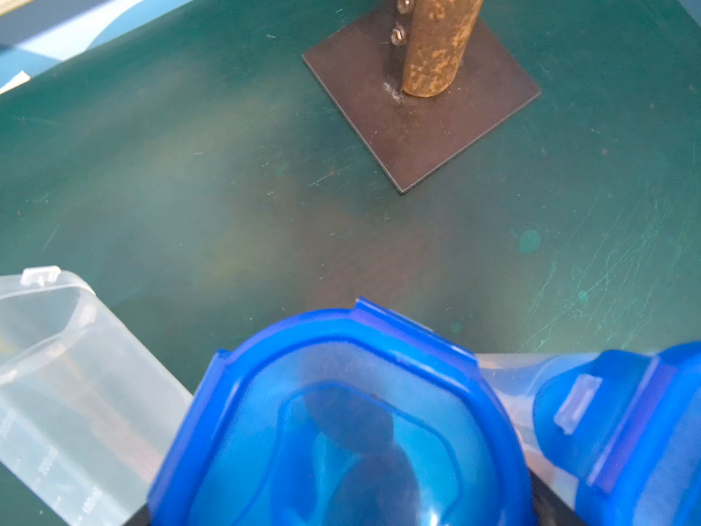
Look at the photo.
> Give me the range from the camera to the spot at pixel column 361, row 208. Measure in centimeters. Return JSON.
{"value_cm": 22.7}
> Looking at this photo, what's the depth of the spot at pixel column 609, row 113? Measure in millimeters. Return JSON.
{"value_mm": 244}
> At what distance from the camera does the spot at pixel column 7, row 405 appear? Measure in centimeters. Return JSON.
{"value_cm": 13.2}
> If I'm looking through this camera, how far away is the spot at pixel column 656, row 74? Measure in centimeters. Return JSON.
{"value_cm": 25.2}
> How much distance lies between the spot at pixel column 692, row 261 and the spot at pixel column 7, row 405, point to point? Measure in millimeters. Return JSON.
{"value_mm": 428}
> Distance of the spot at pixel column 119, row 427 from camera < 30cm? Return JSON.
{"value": true}
